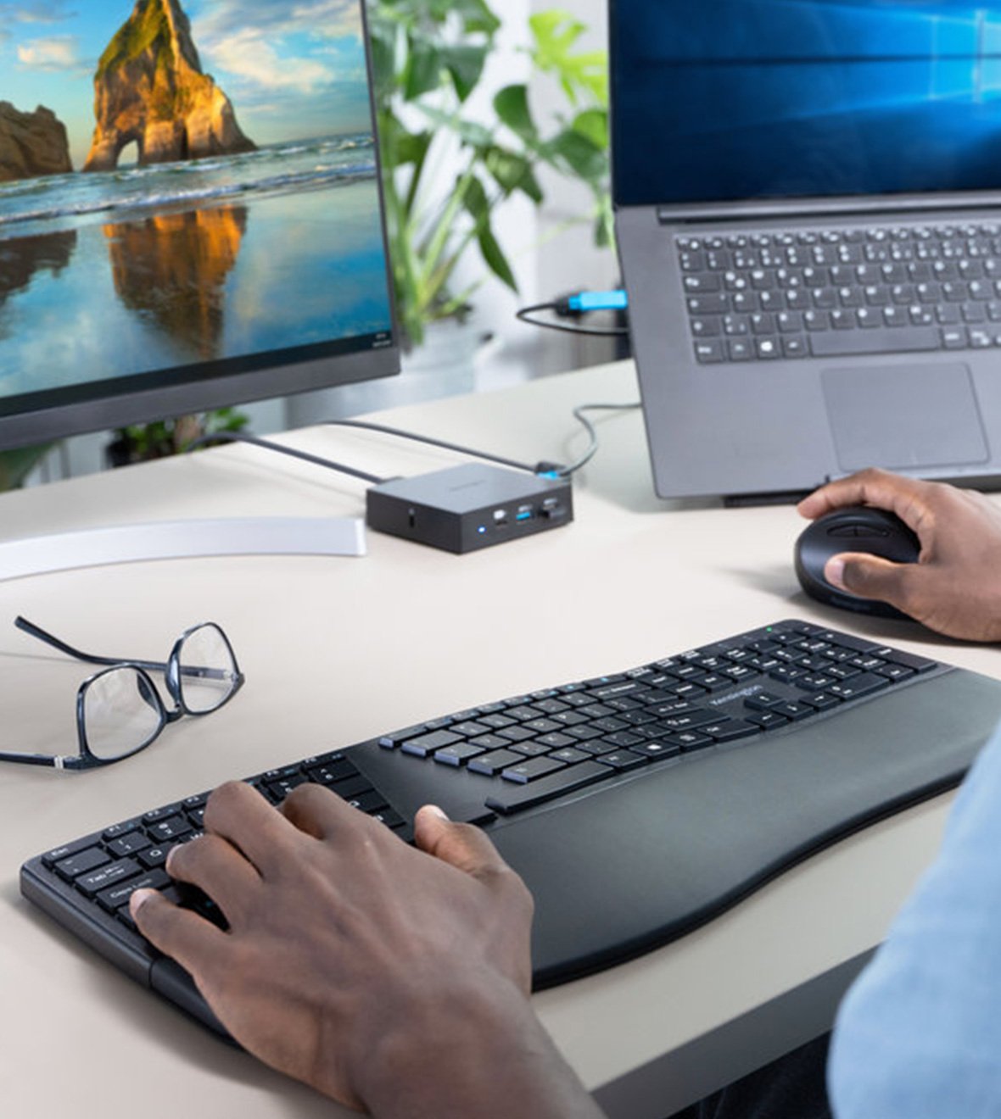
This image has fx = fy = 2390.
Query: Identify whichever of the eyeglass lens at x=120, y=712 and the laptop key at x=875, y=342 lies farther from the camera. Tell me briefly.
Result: The laptop key is further.
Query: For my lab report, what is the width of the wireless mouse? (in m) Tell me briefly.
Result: Maybe 0.07 m.
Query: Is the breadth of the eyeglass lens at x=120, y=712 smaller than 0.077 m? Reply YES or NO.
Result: YES
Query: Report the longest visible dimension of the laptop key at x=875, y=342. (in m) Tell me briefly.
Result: 0.08 m or so.
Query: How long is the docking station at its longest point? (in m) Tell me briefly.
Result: My estimate is 0.12 m.
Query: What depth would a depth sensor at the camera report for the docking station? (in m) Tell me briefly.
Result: Its depth is about 1.40 m.
